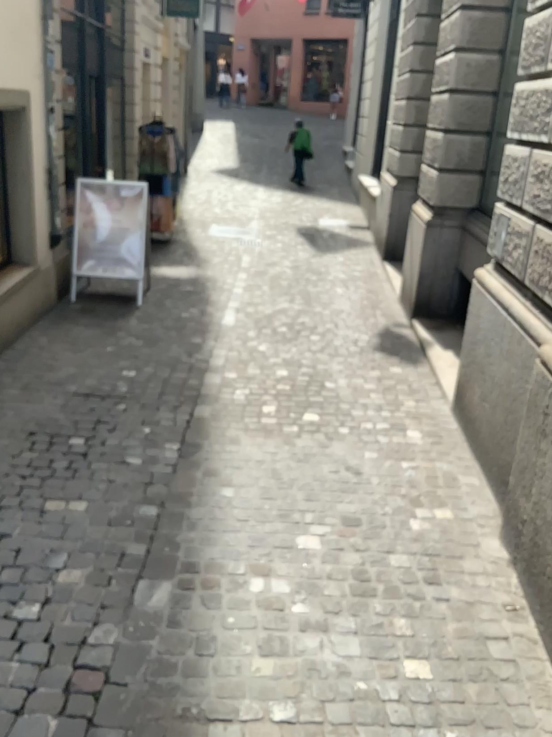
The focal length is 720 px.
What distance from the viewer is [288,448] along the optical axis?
3.92 m

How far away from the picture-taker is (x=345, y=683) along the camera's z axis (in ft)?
7.45

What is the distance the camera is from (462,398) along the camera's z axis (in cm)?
447

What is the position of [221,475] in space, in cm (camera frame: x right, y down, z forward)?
(-27, 53, 359)

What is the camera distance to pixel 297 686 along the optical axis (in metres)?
2.24

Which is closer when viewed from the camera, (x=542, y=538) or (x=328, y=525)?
(x=542, y=538)

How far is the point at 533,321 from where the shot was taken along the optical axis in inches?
125

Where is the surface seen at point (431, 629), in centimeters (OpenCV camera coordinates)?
(55, 92, 255)

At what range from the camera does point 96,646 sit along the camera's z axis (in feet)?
7.74

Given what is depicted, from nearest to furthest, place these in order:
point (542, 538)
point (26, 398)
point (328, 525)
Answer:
point (542, 538), point (328, 525), point (26, 398)

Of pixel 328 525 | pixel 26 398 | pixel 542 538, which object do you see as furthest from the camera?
pixel 26 398

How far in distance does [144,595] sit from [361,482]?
136cm

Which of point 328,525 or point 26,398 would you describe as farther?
point 26,398

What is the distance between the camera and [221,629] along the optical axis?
8.14ft

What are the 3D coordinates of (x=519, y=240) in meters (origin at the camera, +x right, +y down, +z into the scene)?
(1.16, -0.61, 3.48)

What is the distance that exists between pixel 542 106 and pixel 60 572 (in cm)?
293

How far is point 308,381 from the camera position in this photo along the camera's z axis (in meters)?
4.85

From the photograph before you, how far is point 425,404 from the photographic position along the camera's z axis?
456cm

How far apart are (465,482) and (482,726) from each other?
1.62 m

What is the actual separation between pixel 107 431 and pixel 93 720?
206 centimetres

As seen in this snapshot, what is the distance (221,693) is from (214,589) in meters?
0.53

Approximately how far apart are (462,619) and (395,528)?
25.1 inches
